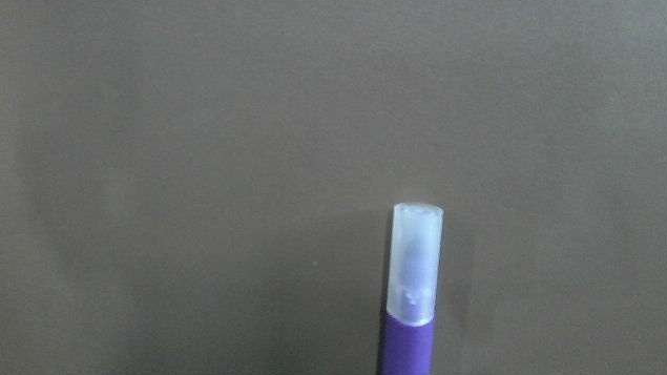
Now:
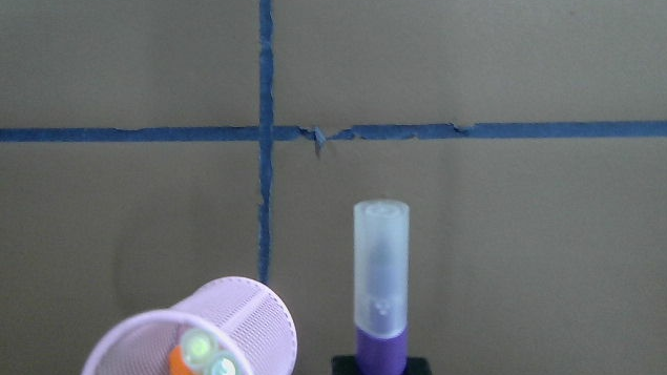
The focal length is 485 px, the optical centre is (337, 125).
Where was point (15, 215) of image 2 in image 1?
out of view
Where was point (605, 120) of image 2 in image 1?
out of view
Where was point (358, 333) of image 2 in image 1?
moved
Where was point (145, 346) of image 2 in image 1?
out of view
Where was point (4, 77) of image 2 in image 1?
out of view
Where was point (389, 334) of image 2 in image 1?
moved
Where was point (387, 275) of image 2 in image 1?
moved
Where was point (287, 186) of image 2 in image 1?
out of view
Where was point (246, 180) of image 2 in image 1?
out of view
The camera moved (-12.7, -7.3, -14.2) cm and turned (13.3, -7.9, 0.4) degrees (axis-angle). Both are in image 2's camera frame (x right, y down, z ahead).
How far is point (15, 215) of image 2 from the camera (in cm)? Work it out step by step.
Same point in image 1: out of view, so can't triangulate
Depth by eye: about 35.2 cm
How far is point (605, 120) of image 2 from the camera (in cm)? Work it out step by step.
Same point in image 1: out of view, so can't triangulate
Depth by eye: about 30.4 cm
